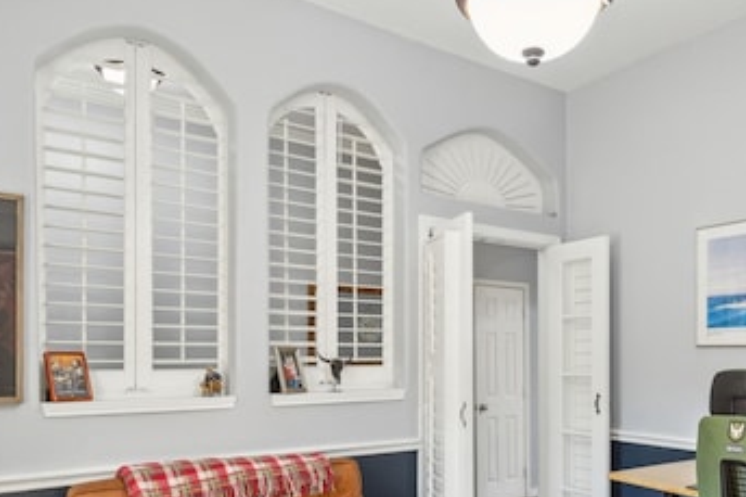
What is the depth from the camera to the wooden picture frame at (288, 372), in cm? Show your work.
Opposite edges: (287, 345), (292, 394)
Physical size across the line of sight: about 23.5 cm
Size in the image = sqrt((292 - 287)^2 + (394 - 345)^2) = 49 px
Focal length: about 660 px
Depth = focal length * physical size / size in the image = 660 * 23.5 / 49 = 316.5 cm
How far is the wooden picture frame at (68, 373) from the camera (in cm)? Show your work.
Opposite edges: (67, 350), (67, 403)
Physical size across the line of sight: about 21.2 cm
Size in the image = 403 - 350 = 53 px
Depth = focal length * physical size / size in the image = 660 * 21.2 / 53 = 264.0 cm
